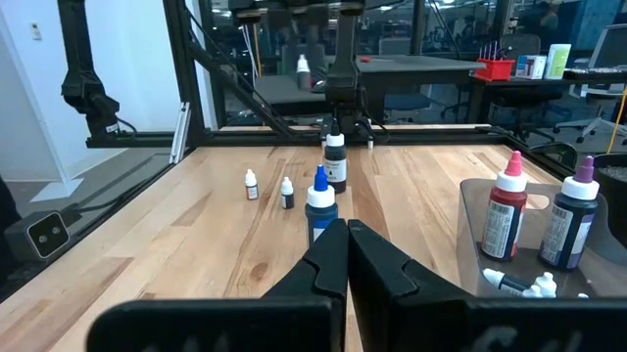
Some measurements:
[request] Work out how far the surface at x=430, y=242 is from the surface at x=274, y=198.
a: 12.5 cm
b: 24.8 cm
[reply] b
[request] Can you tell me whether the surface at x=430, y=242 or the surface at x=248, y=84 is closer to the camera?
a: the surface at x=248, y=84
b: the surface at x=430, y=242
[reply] b
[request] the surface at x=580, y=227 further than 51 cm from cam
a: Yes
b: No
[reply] b
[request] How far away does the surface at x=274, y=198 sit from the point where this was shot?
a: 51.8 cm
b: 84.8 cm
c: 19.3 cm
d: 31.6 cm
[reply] a
